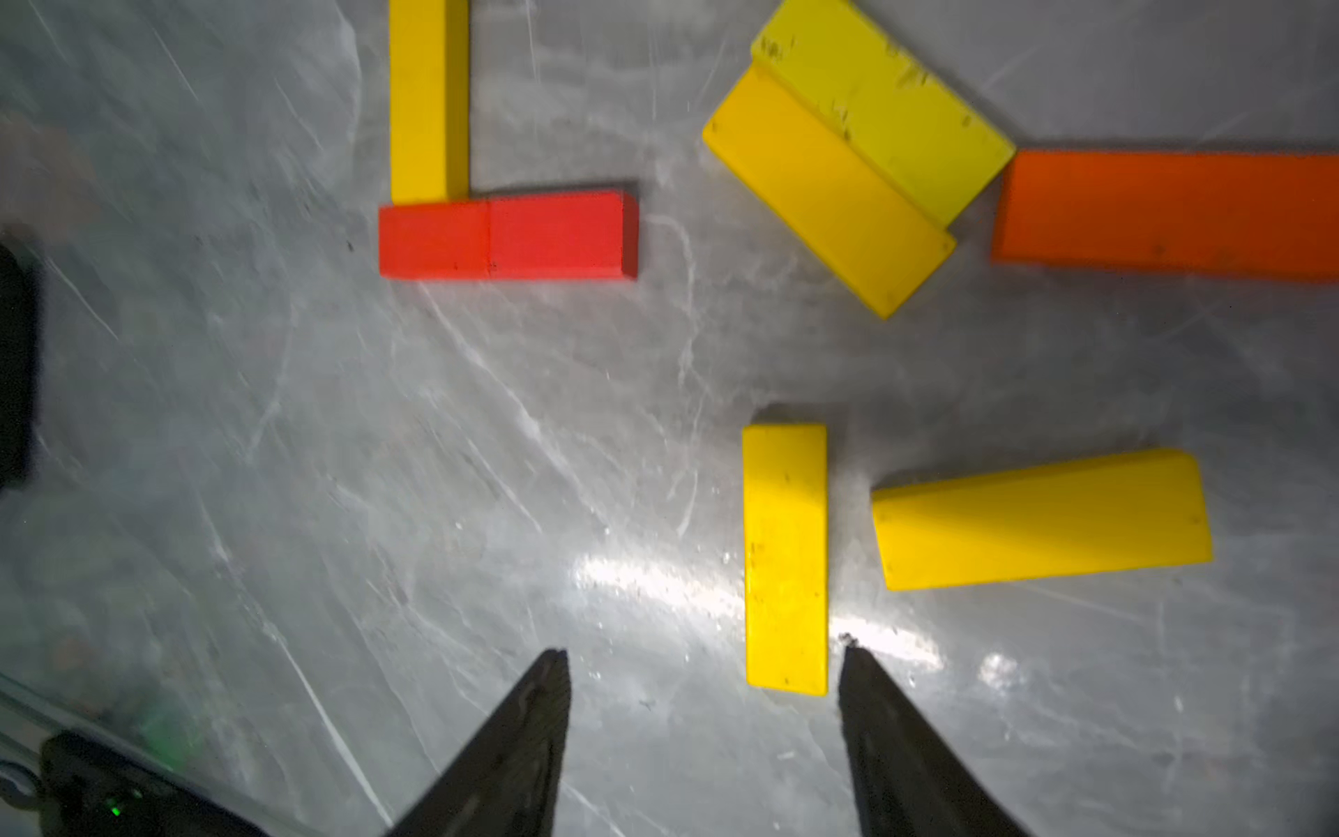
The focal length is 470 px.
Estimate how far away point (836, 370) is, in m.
0.173
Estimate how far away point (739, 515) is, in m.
0.187
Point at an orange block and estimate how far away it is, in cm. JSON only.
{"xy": [1146, 210], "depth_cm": 13.4}
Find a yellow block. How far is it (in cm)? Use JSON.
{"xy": [1113, 513], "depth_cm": 14.0}
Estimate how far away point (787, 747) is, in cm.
18.7
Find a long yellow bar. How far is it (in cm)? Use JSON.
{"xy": [420, 117], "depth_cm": 19.9}
